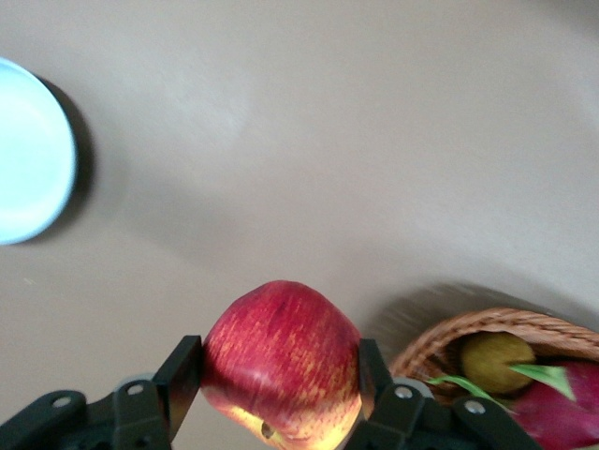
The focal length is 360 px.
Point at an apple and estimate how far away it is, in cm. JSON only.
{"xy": [279, 374], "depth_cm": 12.6}
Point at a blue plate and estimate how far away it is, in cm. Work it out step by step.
Location: (38, 152)
Edges: (38, 80), (38, 233)
Size in the image = 233 - 80 = 153 px
True size ≈ 16.4 cm
Depth = focal length · true size / size in the image = 360 · 16.4 / 153 = 38.6 cm
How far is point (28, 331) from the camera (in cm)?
43.8
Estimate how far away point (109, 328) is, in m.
0.43
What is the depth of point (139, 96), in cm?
39.7
